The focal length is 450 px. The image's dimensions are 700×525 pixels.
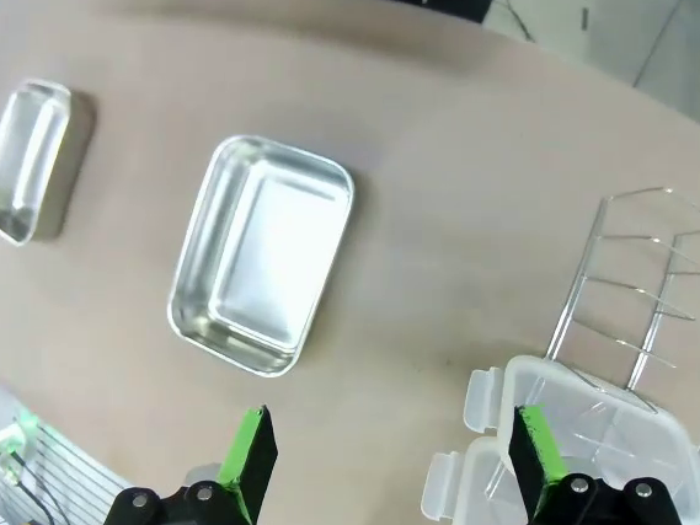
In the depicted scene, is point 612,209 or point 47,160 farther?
point 47,160

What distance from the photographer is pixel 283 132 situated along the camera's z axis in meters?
0.406

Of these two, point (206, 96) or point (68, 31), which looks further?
point (68, 31)

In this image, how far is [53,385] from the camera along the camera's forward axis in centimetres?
47.4

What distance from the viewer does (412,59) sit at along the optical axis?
1.252 ft

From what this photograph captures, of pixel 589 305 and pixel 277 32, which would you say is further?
pixel 277 32

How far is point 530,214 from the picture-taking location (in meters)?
0.365

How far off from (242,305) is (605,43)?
4.530 ft

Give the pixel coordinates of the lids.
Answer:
(584, 467)

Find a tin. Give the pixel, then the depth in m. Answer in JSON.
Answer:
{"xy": [262, 271], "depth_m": 0.411}

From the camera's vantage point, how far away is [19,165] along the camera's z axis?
46.3 cm

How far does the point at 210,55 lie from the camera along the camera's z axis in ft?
1.378

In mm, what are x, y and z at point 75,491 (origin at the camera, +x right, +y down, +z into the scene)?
(-513, 415, 635)

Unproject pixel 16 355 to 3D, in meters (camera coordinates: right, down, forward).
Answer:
(-0.465, 0.124, 0.487)

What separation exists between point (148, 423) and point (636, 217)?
1.795ft

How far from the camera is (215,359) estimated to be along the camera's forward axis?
0.425m

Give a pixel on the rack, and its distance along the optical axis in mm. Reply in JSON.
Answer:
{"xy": [640, 283], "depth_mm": 345}

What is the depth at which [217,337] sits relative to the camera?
41.5 cm

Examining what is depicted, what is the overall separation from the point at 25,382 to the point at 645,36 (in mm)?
1795

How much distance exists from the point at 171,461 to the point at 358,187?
0.362 meters
